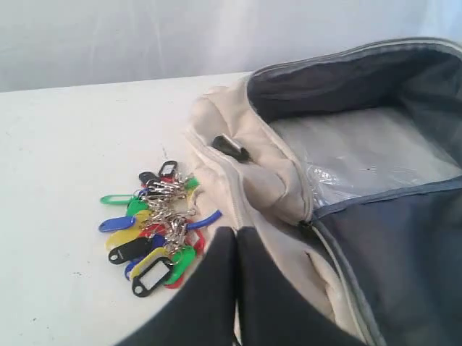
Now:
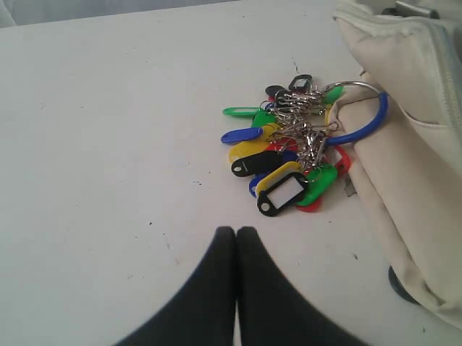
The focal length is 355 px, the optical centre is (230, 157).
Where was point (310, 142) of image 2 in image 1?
[174, 228]
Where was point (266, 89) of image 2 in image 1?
[139, 175]
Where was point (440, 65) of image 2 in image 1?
[235, 203]
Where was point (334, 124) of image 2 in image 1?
[193, 210]
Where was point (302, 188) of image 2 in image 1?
[168, 270]
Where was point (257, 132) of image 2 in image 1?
[131, 221]
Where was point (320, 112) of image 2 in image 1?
[183, 197]
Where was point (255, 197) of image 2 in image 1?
[130, 281]
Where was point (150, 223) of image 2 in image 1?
[34, 319]
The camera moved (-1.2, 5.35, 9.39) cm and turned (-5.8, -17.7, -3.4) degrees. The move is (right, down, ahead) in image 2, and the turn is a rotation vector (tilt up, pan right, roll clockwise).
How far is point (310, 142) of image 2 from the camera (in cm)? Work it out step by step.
In image 1: (174, 228)
Lens distortion: small
With the camera's turn undone = (174, 228) rotated by (5.8, 17.7, 3.4) degrees = (282, 191)
Parallax in y = 191 - 142 = 49 px
Pixels from centre = 191 - 157 = 34 px
Depth = (focal length × move down - pixels from centre × move ahead) / parallax = (355 × 5.35 - 34 × 9.39) / 49 = (1899.25 - 319.26) / 49 = 1579.99 / 49 = 32.2 cm
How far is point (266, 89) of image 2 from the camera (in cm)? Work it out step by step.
In image 1: (139, 175)
Lens distortion: small
With the camera's turn undone = (139, 175) rotated by (5.8, 17.7, 3.4) degrees = (251, 137)
Parallax in y = 137 - 89 = 48 px
Pixels from centre = 137 - 157 = -20 px
Depth = (focal length × move down - pixels from centre × move ahead) / parallax = (355 × 5.35 - (-20) × 9.39) / 48 = (1899.25 - (-187.8)) / 48 = 2087.05 / 48 = 43.5 cm
